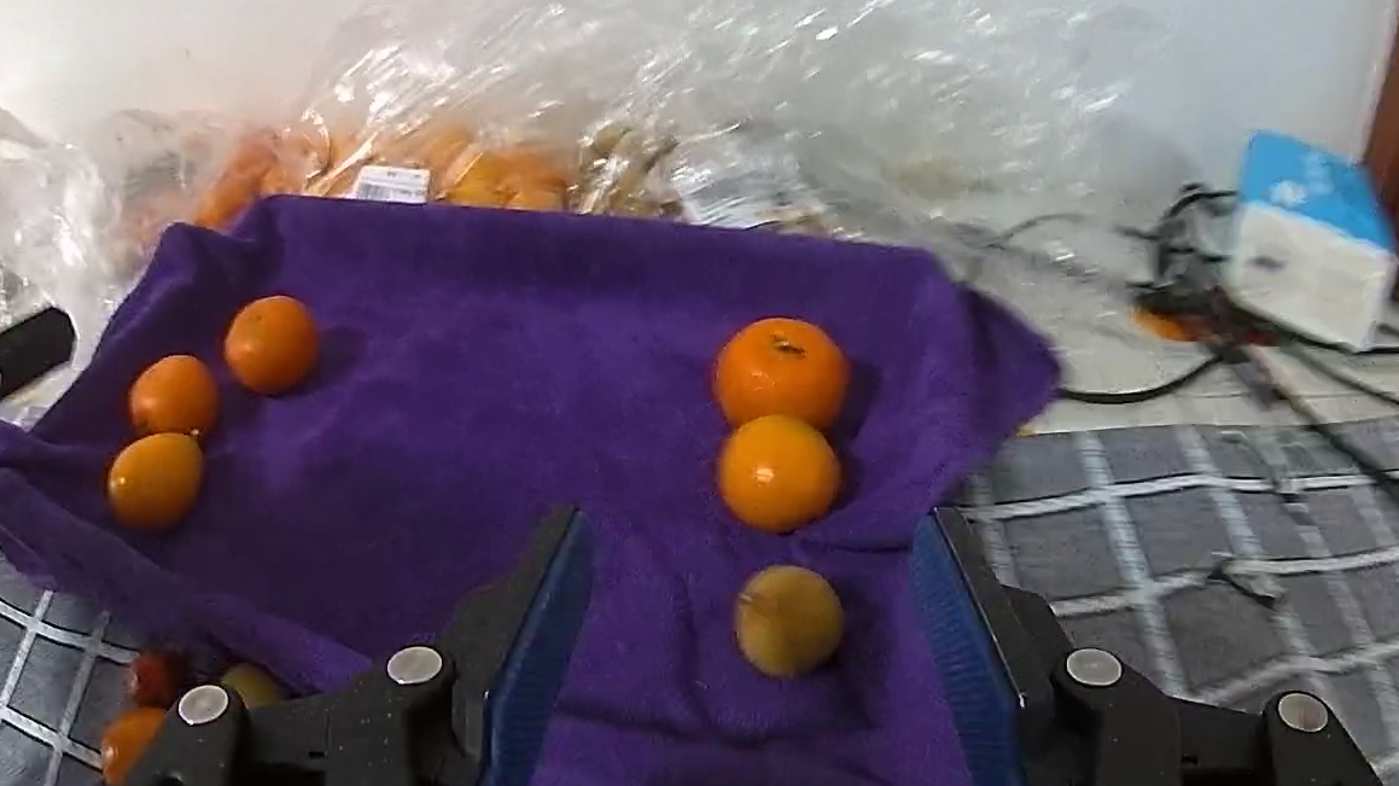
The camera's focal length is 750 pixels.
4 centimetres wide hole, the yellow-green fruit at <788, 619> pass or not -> yep
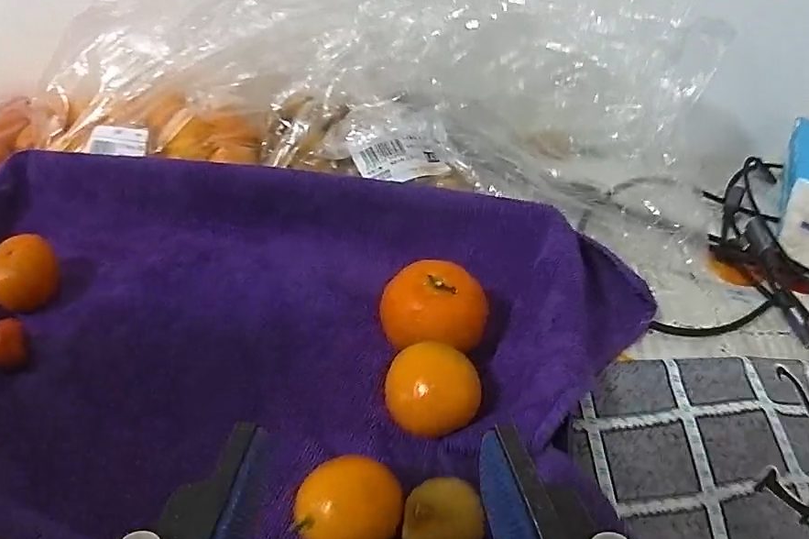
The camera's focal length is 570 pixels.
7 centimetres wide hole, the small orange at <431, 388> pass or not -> yep
